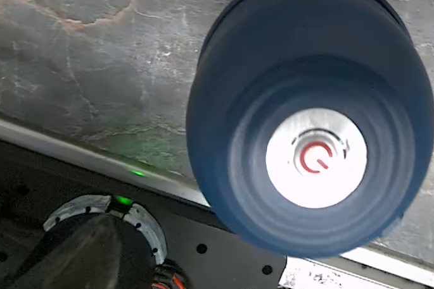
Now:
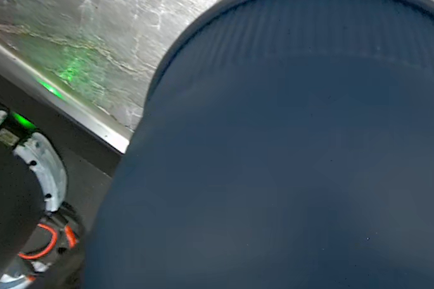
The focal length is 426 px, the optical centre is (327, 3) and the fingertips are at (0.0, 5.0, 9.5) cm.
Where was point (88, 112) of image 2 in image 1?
[166, 178]
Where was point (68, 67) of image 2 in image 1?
[143, 149]
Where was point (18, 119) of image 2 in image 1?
[120, 199]
